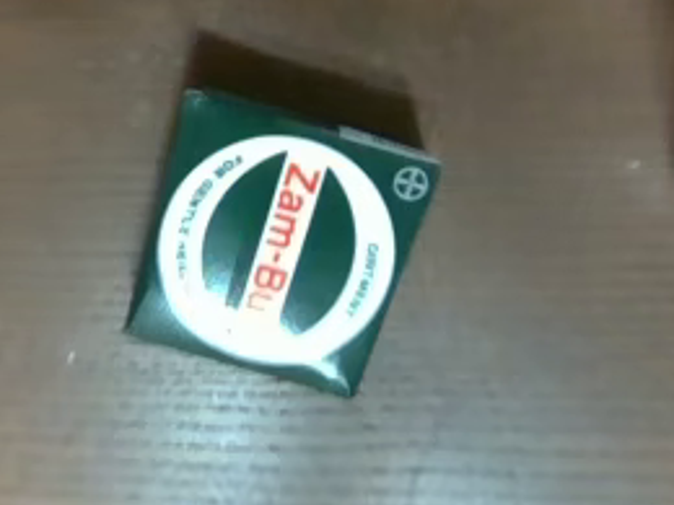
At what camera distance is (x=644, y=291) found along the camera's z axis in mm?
239

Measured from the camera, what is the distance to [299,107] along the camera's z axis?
0.218 meters

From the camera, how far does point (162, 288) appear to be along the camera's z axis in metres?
0.199

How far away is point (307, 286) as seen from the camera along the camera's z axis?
20.2cm

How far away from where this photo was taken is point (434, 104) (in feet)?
0.725

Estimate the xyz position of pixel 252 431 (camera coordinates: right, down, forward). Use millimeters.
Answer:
(-25, 51, 240)

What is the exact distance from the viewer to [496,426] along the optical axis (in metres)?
0.246

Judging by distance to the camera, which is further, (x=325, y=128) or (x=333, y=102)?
(x=333, y=102)

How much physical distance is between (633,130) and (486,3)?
0.050m

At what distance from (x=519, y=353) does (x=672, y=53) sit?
8.5 cm

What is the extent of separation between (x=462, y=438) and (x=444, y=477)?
0.013 metres

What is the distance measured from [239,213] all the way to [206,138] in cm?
1.9

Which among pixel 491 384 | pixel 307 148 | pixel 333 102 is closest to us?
pixel 307 148

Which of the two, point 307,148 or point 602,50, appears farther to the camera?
point 602,50

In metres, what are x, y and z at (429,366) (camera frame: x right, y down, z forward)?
(0.024, 0.032, 0.239)

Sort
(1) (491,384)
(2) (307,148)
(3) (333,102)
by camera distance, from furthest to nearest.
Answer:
(1) (491,384) → (3) (333,102) → (2) (307,148)

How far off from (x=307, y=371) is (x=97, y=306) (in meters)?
0.062

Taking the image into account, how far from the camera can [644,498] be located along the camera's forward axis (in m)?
0.256

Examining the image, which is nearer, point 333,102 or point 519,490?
point 333,102

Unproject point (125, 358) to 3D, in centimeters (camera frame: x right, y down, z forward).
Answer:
(-6.0, 3.0, 23.0)

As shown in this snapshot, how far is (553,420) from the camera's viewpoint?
0.247m

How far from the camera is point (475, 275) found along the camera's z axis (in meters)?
0.234

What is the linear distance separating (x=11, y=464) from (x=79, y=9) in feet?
0.432
